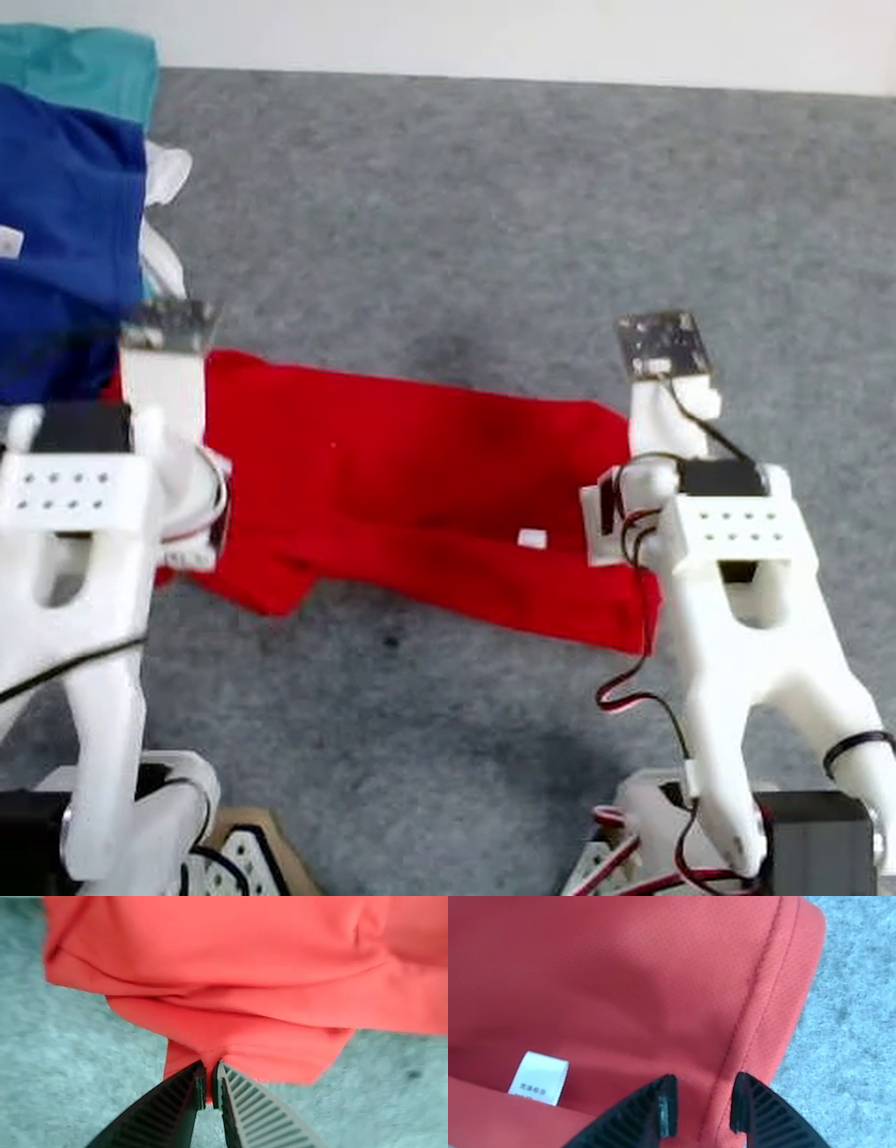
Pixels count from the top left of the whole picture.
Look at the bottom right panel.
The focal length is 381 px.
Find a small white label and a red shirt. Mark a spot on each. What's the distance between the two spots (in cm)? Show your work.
Small white label: at (539, 1078), depth ≈ 13.3 cm
Red shirt: at (617, 959), depth ≈ 12.9 cm
Offset across the image ≈ 4.9 cm
Depth offset = 13.3 - 12.9 = 0.4 cm
Distance = √(offset across the image² + depth offset²) = √(4.9² + 0.4²) = 4.9 cm
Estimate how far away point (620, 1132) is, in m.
0.094
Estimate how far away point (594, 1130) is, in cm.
9.2
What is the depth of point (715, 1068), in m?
0.137
